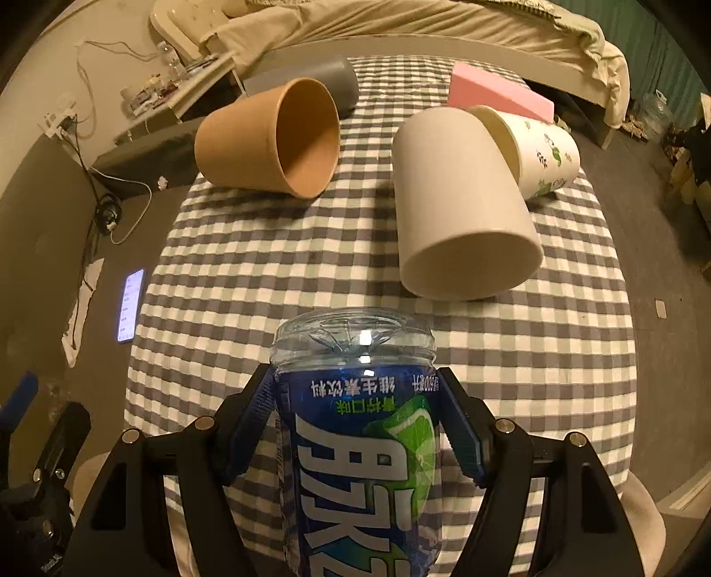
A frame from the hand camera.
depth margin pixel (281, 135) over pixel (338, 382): 109 millimetres
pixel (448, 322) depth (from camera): 148 millimetres
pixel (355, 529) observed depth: 62 millimetres
